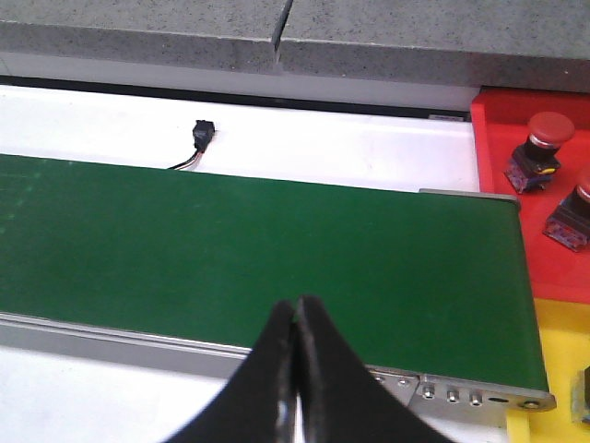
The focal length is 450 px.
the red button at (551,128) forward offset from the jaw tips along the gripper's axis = 29.9 centimetres
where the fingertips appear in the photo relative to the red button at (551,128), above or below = below
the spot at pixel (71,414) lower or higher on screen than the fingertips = lower
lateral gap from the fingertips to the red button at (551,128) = right 21.9 centimetres
